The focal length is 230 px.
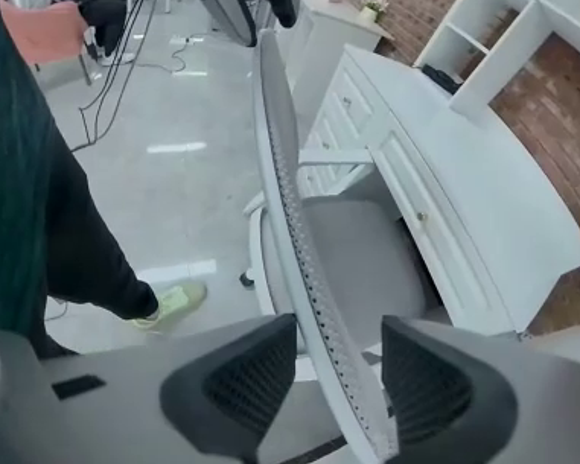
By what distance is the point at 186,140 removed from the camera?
124.7 centimetres

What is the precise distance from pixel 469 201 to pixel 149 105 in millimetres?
1762

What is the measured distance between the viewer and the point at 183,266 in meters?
0.977

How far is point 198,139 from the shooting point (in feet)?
4.160

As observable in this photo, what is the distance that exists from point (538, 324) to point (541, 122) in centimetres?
88.7

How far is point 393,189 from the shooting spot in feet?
1.868

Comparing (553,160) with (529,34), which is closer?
(529,34)

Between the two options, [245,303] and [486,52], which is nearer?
[486,52]

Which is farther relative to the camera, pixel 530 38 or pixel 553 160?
pixel 553 160

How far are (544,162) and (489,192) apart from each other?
0.494 meters

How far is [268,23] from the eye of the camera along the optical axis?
1901 mm

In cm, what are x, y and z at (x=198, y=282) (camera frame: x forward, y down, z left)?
(96.6, 21.2, 38.6)

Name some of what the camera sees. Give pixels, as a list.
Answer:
- backrest (288, 204)

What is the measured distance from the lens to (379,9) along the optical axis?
3.493 feet

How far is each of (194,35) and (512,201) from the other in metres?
2.836

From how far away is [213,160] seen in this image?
1.230 m

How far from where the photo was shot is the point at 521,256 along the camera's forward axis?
363 mm

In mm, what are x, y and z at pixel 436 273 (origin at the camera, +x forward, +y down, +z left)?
(468, 107, -339)
